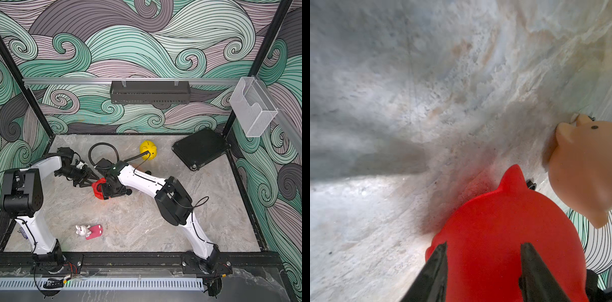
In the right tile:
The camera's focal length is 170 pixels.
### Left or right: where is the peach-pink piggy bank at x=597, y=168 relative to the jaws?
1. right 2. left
1.

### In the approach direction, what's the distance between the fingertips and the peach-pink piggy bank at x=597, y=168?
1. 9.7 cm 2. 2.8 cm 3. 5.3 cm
1.

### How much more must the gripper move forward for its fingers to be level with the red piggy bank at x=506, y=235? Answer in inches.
0.5 in

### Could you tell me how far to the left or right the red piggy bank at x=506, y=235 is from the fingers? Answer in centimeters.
right: 1.5 cm

